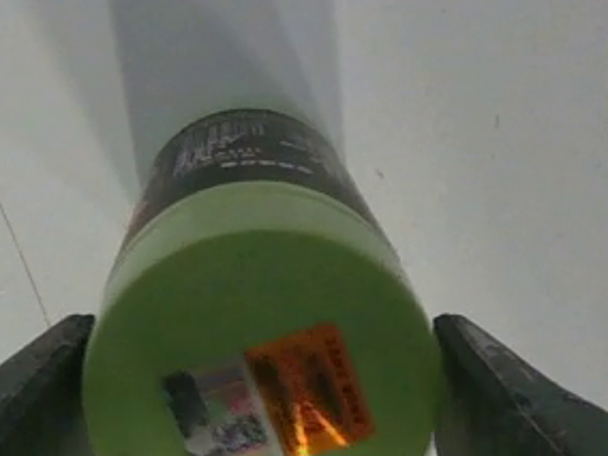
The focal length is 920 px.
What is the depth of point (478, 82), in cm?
22.0
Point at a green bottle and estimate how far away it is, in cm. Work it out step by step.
Location: (264, 371)
Endpoints: (105, 291), (442, 388)
Size in pixels = sqrt((442 - 105)^2 + (388 - 291)^2) = 351 px
Physical size: about 4.5 cm
Depth = focal length * physical size / size in pixels = 920 * 4.5 / 351 = 11.8 cm
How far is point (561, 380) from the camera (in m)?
0.243
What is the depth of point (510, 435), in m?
0.097
